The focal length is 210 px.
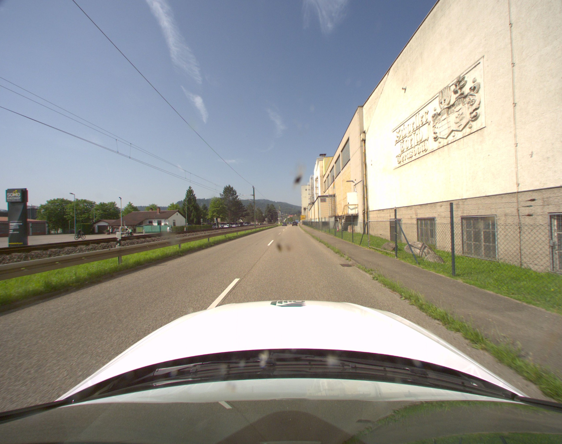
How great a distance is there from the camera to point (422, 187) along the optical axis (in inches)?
435

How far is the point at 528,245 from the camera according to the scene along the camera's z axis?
251 inches

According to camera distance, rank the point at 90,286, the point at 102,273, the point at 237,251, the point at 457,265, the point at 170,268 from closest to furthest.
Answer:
the point at 90,286
the point at 102,273
the point at 457,265
the point at 170,268
the point at 237,251

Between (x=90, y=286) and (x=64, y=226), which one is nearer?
(x=90, y=286)

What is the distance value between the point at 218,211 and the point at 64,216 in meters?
54.4

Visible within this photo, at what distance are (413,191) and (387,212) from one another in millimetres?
3063

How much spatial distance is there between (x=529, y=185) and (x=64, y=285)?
12941mm

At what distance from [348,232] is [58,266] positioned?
19.9 m

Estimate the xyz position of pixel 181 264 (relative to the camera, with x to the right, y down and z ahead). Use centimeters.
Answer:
(-400, 166, 812)

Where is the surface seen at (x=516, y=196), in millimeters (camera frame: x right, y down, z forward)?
(7348, -758, 6681)

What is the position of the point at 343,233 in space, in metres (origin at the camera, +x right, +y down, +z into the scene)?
(5.56, 1.21, 19.99)

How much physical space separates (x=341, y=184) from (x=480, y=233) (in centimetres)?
1986

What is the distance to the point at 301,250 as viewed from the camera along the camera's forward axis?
1154 cm

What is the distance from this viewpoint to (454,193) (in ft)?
29.7

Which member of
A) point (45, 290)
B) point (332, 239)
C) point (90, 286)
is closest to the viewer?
point (45, 290)

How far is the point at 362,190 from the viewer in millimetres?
18113

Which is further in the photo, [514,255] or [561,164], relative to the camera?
[514,255]

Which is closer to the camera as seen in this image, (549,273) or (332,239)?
(549,273)

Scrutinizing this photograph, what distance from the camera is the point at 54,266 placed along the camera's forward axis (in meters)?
5.23

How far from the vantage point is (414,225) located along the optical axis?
1177 centimetres

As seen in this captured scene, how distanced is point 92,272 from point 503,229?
12884 millimetres

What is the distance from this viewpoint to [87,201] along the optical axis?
77558 millimetres

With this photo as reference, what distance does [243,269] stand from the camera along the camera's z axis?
22.9ft
